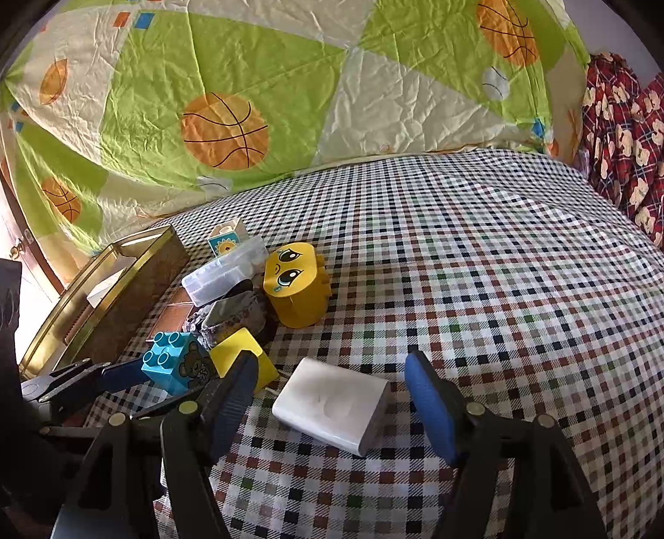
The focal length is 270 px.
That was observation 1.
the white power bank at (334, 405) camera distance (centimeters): 10.8
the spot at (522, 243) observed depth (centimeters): 19.2
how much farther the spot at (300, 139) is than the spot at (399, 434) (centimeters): 29.4
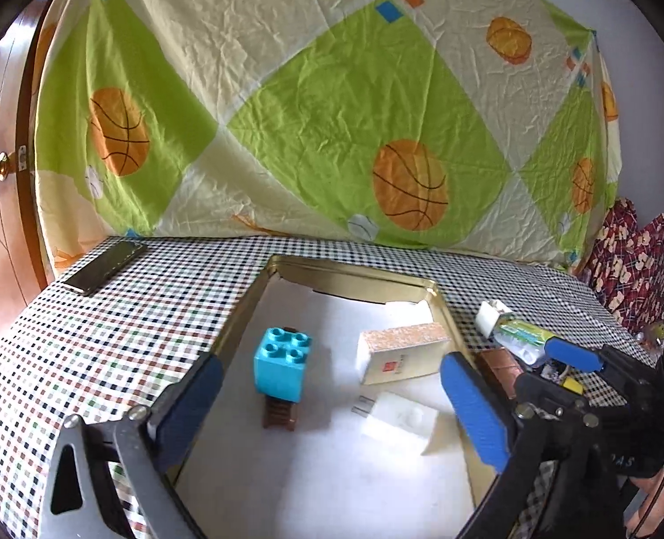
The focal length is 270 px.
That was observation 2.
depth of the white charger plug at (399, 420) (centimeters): 16.4
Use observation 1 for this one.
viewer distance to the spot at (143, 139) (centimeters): 36.1
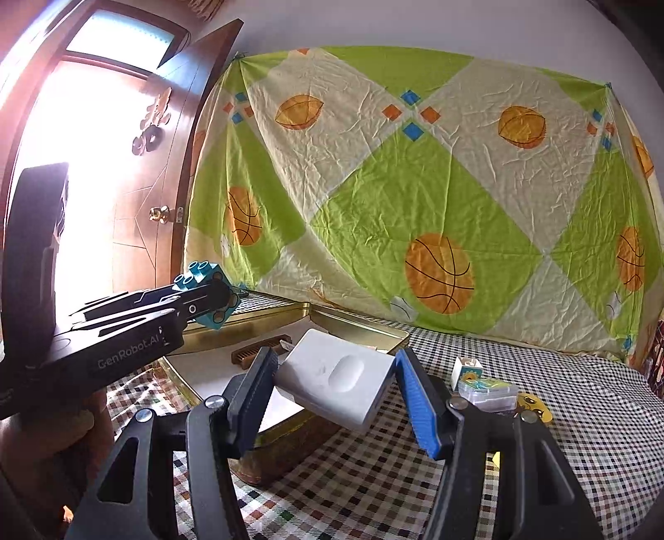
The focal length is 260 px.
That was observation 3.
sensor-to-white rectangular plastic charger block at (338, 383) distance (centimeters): 10.4
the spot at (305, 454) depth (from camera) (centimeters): 16.4
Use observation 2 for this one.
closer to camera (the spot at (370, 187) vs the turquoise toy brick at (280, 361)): turquoise toy brick at (280, 361)
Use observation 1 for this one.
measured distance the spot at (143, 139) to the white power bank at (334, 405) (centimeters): 53.8
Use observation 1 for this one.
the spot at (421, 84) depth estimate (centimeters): 33.4
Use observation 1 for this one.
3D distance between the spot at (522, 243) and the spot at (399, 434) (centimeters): 19.4
